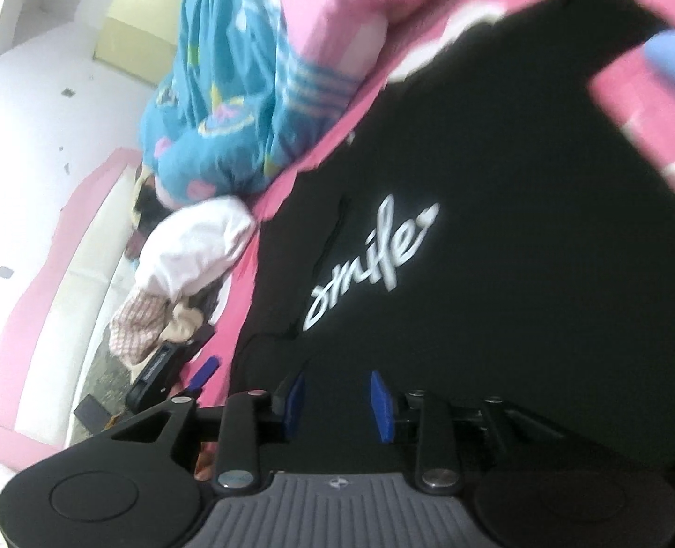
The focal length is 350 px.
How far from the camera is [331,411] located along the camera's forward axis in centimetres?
25.4

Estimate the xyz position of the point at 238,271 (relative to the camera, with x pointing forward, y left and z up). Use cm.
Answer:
(59.3, 17.1, 0.6)

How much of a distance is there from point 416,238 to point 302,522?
0.776ft

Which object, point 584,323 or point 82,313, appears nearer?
point 584,323

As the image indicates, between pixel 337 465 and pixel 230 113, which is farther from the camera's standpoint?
pixel 230 113

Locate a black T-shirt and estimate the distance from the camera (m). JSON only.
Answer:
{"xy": [506, 264], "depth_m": 0.187}

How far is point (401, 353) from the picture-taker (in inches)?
8.85

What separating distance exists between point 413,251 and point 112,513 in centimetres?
24.6

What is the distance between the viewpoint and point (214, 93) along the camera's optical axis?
0.610m

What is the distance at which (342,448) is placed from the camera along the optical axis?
228 millimetres

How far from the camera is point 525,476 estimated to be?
5.0cm

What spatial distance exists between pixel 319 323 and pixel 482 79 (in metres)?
0.272

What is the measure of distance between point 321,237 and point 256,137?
29.7 centimetres

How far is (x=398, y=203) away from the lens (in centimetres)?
29.9

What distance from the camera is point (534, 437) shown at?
67mm

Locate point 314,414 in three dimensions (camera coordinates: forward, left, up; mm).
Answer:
(269, 19, -114)

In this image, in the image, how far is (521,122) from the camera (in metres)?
0.212

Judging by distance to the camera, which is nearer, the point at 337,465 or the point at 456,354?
the point at 456,354
